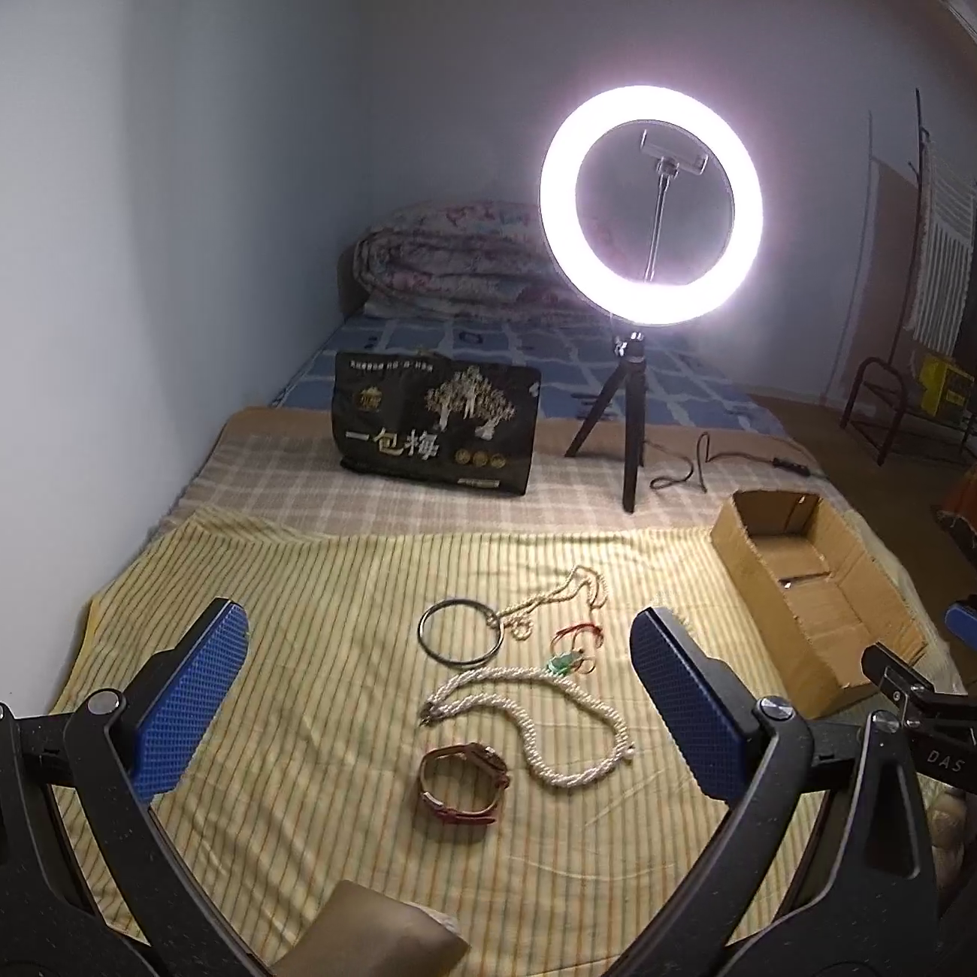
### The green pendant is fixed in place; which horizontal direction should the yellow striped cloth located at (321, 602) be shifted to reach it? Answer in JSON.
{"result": "right"}

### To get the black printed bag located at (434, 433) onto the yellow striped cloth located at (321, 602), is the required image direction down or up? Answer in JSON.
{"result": "down"}

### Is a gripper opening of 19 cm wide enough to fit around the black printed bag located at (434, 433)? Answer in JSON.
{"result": true}

